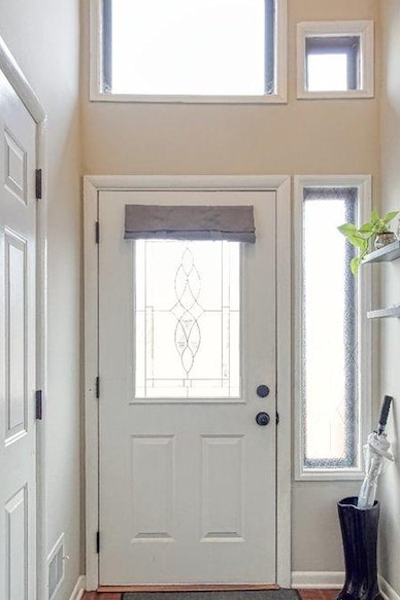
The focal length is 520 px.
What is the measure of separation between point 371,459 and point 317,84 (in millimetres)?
2047

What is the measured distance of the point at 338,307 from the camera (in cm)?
288

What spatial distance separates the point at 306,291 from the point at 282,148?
0.79 m

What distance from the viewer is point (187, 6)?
3.07 m

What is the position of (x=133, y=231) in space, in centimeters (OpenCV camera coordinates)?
(-35, -36, 277)

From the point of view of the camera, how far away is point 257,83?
9.89 feet

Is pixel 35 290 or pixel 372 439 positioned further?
pixel 372 439

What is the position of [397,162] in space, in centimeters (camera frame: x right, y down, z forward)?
(99, -68, 270)

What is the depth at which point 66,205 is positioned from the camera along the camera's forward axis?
8.25 ft

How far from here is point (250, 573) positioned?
2.65m

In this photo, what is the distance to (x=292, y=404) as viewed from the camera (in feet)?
9.05

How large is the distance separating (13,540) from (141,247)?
64.4 inches

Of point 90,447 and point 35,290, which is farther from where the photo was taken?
point 90,447

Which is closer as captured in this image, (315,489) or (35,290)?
(35,290)

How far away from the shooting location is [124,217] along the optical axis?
111 inches

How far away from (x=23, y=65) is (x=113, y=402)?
163 centimetres

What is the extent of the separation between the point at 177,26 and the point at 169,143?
70cm

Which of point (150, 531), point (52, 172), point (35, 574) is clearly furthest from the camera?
point (150, 531)

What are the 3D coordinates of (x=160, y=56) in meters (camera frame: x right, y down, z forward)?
(-0.22, -1.34, 3.01)

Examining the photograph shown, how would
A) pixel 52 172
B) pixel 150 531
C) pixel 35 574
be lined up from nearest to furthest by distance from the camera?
pixel 35 574 < pixel 52 172 < pixel 150 531

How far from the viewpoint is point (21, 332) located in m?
1.77

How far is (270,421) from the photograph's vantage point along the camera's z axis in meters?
2.74

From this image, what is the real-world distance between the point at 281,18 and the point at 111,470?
8.59ft
